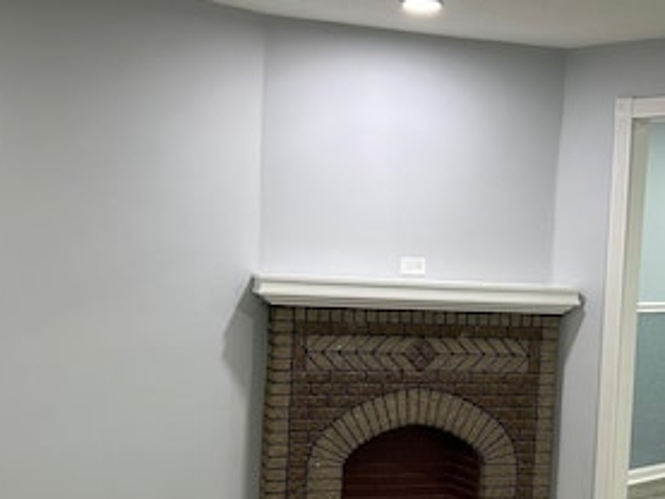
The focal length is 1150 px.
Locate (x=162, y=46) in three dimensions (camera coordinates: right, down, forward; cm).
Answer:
(-66, -79, 463)

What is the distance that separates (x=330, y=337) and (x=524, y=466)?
1.14m

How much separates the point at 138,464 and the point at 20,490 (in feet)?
1.62

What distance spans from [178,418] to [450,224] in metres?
1.51

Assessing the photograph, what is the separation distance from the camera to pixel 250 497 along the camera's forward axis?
16.3 feet

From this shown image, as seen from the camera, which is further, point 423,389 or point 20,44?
point 423,389

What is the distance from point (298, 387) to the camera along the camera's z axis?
16.1 feet

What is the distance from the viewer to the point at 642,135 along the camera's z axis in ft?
16.8

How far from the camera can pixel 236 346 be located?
16.1 ft

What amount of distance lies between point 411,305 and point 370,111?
2.91 ft

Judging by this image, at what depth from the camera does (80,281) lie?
443 centimetres

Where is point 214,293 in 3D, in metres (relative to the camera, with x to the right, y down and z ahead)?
(-0.49, 0.19, 4.83)

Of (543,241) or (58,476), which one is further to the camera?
(543,241)

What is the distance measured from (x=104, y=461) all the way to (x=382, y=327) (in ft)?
4.29

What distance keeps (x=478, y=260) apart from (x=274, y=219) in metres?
0.99

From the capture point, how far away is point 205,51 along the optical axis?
477 centimetres

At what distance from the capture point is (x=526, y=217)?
17.6 feet

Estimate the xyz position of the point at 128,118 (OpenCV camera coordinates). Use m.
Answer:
(-0.78, -0.50, 4.54)

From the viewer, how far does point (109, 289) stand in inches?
178

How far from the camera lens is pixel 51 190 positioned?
4348 mm

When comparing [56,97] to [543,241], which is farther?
[543,241]
